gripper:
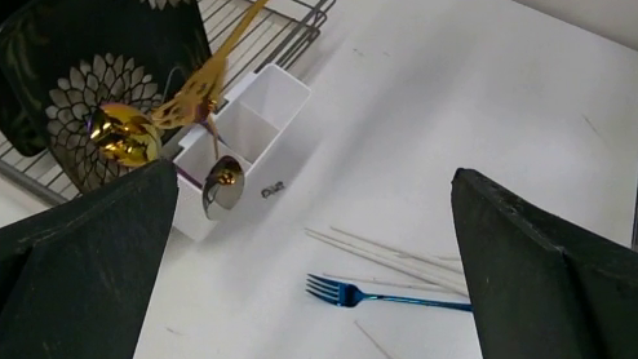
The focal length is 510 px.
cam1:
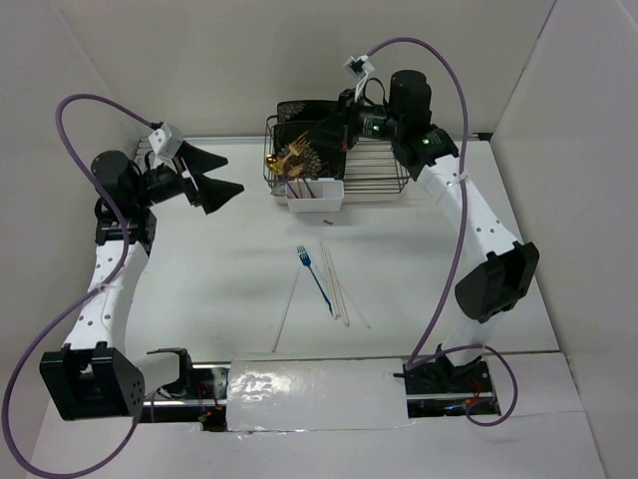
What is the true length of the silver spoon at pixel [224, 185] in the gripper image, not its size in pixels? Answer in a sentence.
It comes to about 4.2 centimeters.
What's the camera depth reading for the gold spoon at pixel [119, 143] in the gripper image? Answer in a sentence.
It's about 32.0 centimeters away.
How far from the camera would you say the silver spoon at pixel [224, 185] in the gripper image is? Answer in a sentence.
It's roughly 33.5 centimeters from the lens.
